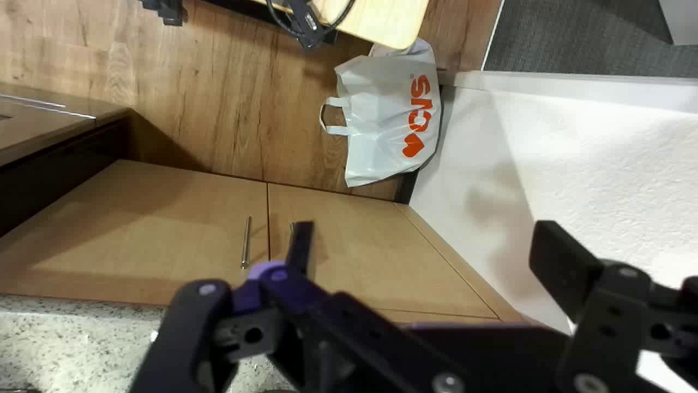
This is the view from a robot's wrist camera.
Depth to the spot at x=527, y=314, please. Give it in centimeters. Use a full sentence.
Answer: In camera coordinates, the spot at x=527, y=314 has a depth of 75.1 cm.
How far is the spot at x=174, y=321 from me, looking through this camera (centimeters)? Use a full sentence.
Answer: The spot at x=174, y=321 is at a depth of 9.6 cm.
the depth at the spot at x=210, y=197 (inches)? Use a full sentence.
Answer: Seen from the camera, the spot at x=210, y=197 lies at a depth of 39.2 in.
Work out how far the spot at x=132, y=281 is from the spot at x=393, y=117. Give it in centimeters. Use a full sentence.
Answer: Measured in 3D, the distance from the spot at x=132, y=281 to the spot at x=393, y=117 is 82.2 cm.
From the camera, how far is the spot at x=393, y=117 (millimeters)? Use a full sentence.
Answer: From where the picture was taken, the spot at x=393, y=117 is about 1171 mm away.
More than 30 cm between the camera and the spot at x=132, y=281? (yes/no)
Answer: Yes
